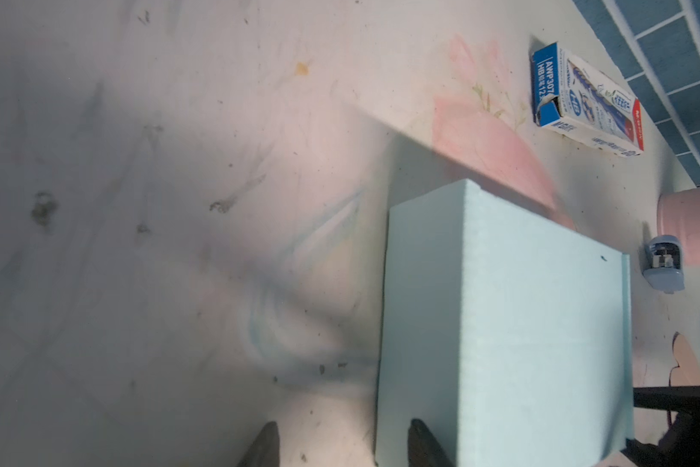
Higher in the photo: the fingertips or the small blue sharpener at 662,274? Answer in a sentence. In the photo, the small blue sharpener at 662,274 appears higher than the fingertips.
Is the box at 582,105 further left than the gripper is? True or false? False
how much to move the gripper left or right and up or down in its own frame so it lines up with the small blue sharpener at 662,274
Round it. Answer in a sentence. The gripper should go 35 cm to the right and 6 cm down.
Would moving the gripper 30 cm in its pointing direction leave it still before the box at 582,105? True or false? False
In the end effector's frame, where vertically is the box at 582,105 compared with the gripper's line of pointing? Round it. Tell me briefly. Around 9 cm up, I think.
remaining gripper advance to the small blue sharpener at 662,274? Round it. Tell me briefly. 21 cm along the approach axis.
